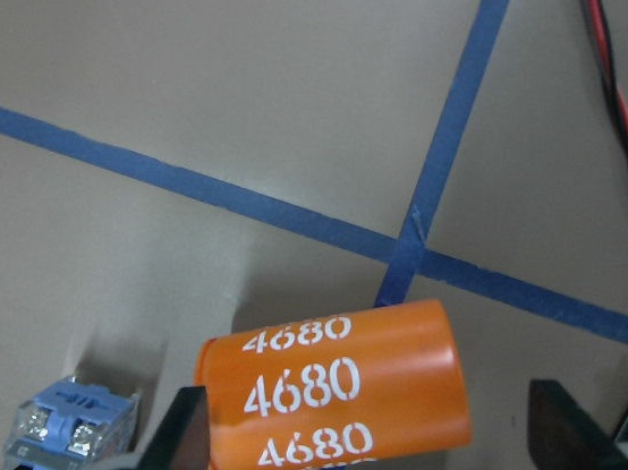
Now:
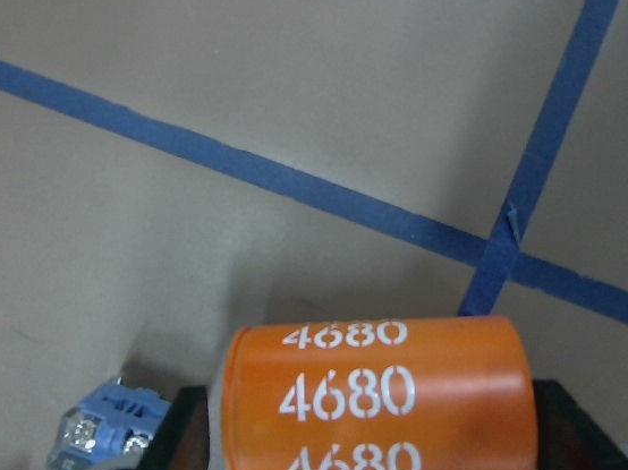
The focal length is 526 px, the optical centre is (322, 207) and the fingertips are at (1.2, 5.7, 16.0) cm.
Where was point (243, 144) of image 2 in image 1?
[180, 162]
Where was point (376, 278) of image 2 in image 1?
[303, 277]
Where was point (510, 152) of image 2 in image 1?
[413, 162]
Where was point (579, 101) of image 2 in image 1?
[471, 113]
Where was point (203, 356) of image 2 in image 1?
[149, 354]
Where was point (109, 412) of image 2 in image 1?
[61, 405]
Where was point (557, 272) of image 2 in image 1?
[458, 265]
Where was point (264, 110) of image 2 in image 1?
[198, 131]
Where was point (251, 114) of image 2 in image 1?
[186, 136]
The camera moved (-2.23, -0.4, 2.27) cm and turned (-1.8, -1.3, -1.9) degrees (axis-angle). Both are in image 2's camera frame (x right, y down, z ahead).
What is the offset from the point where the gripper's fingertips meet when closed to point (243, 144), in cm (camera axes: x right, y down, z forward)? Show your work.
Match in image 1: (180, 162)
Lens distortion: small
With the camera's turn undone = (180, 162) rotated by (1.8, 1.3, 1.9) degrees = (194, 141)
Shift in x = 194 - 243 = -49 px
Pixels from centre = 194 - 322 = -128 px
Depth = (focal length * move right - pixels from centre * move ahead) / shift = (526 * (-2.23) - (-128) * 2.27) / (-49) = (-1172.98 - (-290.56)) / (-49) = -882.42 / (-49) = 18.0 cm
Right of the camera = (x - centre x) * depth / focal length = (243 - 322) * 18.0 / 526 = -2.7 cm
Down from the camera = (y - centre y) * depth / focal length = (144 - 207) * 18.0 / 526 = -2.2 cm
From the fingertips = (right, down, depth) - fingertips = (-2.7, -2.2, 18.0) - (1.2, 5.7, 16.0) = (-3.9, -7.9, 2.0) cm
Between the fingers? no
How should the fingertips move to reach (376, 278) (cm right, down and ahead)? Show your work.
Match in image 1: (303, 277)
Lens distortion: small
With the camera's turn undone = (303, 277) rotated by (1.8, 1.3, 1.9) degrees = (313, 260)
Shift in x = 313 - 376 = -63 px
Pixels from centre = 313 - 322 = -9 px
Depth = (focal length * move right - pixels from centre * move ahead) / shift = (526 * (-2.23) - (-9) * 2.27) / (-63) = (-1172.98 - (-20.43)) / (-63) = -1152.55 / (-63) = 18.3 cm
Right of the camera = (x - centre x) * depth / focal length = (376 - 322) * 18.3 / 526 = 1.9 cm
Down from the camera = (y - centre y) * depth / focal length = (278 - 207) * 18.3 / 526 = 2.5 cm
From the fingertips = (right, down, depth) - fingertips = (1.9, 2.5, 18.3) - (1.2, 5.7, 16.0) = (0.7, -3.2, 2.3) cm
Between the fingers? no
